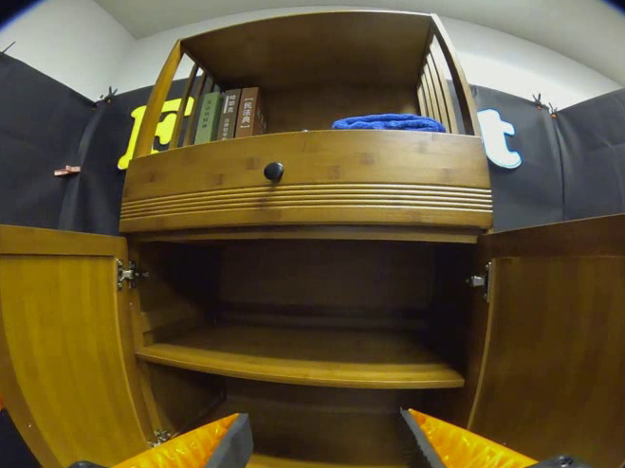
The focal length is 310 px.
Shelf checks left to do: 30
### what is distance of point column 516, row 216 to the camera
approximately 87.3 cm

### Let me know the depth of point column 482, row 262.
approximately 34.6 cm

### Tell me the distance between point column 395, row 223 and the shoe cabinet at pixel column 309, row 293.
approximately 45.5 cm

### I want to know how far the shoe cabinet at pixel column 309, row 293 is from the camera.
approximately 75.7 cm

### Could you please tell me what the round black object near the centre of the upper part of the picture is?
It is a knob on the front of a drawer.

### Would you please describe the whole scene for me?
A wooden cabinet stands with its two lower doors wide open, showing empty-looking shelves inside. Some books and a folded blue cloth sit in the open section at the top, and black sheeting with large letters covers the wall behind. Two orange gripper fingers reach in from the bottom of the view.

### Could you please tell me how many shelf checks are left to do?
30 shelf checks.

